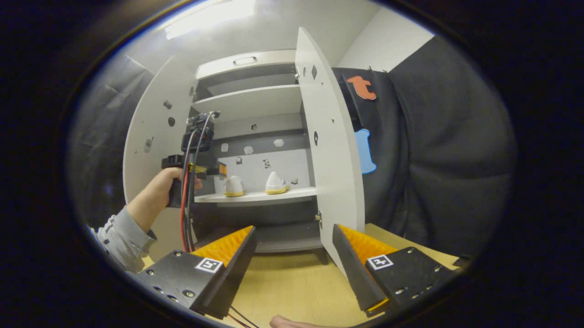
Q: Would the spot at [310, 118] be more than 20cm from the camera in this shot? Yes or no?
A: yes
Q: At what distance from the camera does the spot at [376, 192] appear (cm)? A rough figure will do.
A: 81cm
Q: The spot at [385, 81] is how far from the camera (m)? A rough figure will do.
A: 0.88m
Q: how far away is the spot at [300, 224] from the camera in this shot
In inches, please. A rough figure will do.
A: 23in
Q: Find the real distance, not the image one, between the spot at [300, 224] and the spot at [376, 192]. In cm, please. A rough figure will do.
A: 55cm
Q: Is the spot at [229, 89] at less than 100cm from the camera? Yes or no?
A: yes
